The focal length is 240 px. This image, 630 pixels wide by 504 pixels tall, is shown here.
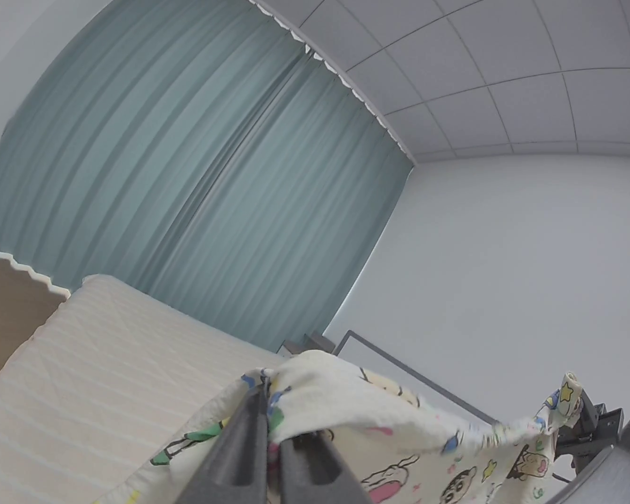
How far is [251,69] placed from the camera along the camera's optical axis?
66.46 inches

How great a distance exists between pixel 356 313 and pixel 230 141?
1.898 meters

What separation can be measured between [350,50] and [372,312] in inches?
93.35

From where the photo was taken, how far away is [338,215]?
2.349m

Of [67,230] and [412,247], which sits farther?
[412,247]

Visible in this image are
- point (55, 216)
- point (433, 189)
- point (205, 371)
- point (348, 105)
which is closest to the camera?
point (205, 371)

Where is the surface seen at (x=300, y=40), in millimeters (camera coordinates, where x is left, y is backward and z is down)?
(50, -1876, -1987)

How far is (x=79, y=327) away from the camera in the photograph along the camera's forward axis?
1.925 feet

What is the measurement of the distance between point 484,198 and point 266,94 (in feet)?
6.746

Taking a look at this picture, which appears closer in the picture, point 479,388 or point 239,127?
point 479,388

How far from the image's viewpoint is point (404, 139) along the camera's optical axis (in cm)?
259.8

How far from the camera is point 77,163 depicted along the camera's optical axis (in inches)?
44.78

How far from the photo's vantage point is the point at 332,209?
230.7 centimetres

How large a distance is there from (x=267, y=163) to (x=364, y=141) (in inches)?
43.44

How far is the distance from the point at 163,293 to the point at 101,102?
1511mm

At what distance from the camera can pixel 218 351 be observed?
48.20 inches

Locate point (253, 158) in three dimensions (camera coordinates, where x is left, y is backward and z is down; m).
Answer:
(0.471, -1.825, -0.751)

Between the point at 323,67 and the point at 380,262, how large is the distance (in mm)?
1998

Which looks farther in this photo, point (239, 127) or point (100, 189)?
point (239, 127)

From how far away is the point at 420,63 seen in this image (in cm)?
165.6

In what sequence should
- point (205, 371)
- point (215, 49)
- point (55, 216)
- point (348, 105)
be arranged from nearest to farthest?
point (205, 371)
point (55, 216)
point (215, 49)
point (348, 105)

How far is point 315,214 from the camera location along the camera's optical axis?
221.0cm

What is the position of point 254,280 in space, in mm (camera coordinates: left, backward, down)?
(505, -1987, 243)
